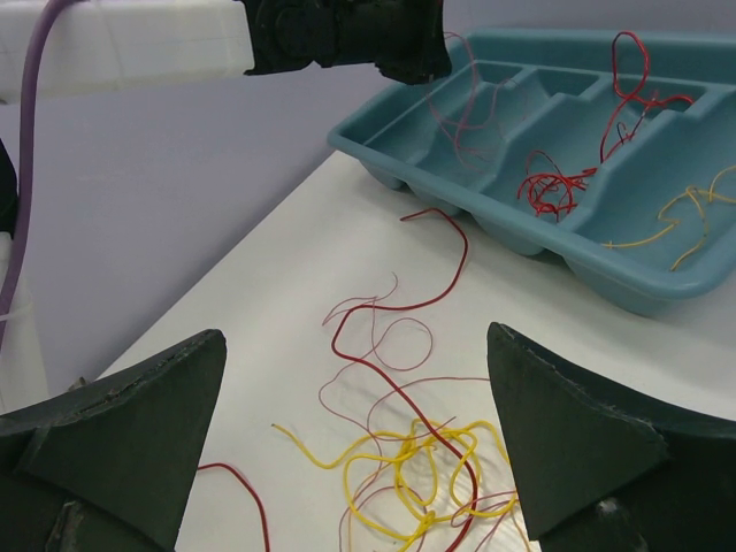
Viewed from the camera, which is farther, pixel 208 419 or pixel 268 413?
pixel 268 413

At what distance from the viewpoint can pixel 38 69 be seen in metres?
0.28

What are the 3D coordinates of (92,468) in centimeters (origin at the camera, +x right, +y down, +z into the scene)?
(-4.8, 3.3, 7.8)

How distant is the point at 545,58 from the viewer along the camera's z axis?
0.59m

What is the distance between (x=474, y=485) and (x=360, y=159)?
1.275ft

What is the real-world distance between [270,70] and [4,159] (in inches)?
7.87

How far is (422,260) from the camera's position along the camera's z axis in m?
0.53

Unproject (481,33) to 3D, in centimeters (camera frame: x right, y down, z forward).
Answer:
(16.4, -36.2, 66.5)

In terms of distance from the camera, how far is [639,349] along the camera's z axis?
1.175ft

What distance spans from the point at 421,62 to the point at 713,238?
32.2 cm

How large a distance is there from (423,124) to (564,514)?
0.65m

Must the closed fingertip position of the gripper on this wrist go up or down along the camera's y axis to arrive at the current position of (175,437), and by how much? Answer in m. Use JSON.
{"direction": "down", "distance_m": 0.020}

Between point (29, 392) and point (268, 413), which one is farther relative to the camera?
point (268, 413)

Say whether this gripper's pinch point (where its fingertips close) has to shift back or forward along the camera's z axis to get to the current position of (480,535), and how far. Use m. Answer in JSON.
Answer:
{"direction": "forward", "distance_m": 0.167}

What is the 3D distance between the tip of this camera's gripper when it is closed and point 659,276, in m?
0.24

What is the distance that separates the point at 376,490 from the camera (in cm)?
36.8

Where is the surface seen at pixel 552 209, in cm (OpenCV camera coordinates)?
(18.7, -7.1, 46.5)

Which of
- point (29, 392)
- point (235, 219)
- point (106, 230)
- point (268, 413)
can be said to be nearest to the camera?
point (29, 392)

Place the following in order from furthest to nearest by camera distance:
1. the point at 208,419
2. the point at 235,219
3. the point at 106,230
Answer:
the point at 235,219
the point at 106,230
the point at 208,419

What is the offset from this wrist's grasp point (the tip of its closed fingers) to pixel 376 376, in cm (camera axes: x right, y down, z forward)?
(1.1, 7.6, 29.6)

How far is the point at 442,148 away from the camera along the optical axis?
0.58 metres

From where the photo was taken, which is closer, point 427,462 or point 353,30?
point 427,462

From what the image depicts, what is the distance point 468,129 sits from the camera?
0.59 meters

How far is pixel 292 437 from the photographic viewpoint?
1.428 ft

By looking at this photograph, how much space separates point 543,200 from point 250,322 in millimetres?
379

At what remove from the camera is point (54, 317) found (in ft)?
2.02

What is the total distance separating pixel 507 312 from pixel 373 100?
391 mm
